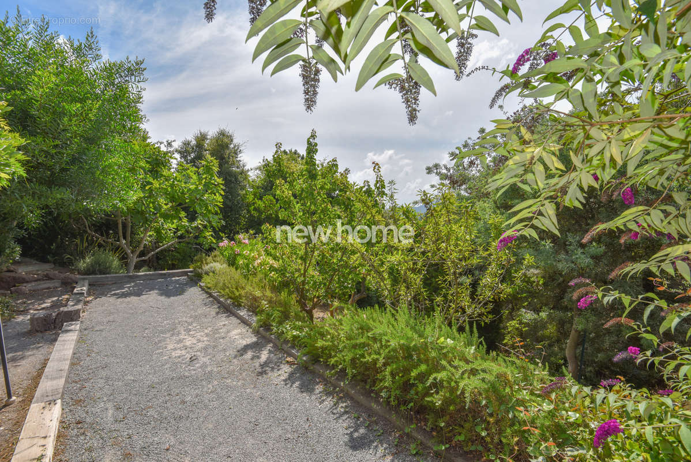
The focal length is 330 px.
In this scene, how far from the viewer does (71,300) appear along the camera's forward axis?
6016 millimetres

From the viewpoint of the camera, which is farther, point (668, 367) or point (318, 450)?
point (318, 450)

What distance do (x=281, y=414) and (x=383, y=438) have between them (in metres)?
0.88

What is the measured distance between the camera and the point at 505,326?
495cm

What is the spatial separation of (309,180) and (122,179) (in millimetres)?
5107

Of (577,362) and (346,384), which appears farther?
(577,362)

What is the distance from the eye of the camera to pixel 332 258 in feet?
15.0

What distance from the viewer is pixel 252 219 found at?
1173cm

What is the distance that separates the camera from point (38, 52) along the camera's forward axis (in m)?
6.39

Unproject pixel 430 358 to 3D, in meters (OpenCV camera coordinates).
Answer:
(0.69, 1.04, 2.68)

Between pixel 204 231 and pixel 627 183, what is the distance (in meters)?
9.64

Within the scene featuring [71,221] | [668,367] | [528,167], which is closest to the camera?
[528,167]

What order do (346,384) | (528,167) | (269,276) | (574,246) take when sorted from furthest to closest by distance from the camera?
(269,276), (574,246), (346,384), (528,167)

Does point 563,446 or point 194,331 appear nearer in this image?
point 563,446

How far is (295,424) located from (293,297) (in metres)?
2.75

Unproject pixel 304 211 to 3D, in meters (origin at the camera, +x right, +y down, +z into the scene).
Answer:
(-0.56, -0.27, 4.51)

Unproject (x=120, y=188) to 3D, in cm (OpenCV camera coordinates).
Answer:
(-477, -90, 696)

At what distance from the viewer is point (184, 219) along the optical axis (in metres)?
9.40

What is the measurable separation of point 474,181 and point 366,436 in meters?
5.75

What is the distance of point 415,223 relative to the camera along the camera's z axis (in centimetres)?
406

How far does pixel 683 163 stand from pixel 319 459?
2.52 metres

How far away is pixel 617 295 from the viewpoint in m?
1.72

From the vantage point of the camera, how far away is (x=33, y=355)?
4016 mm
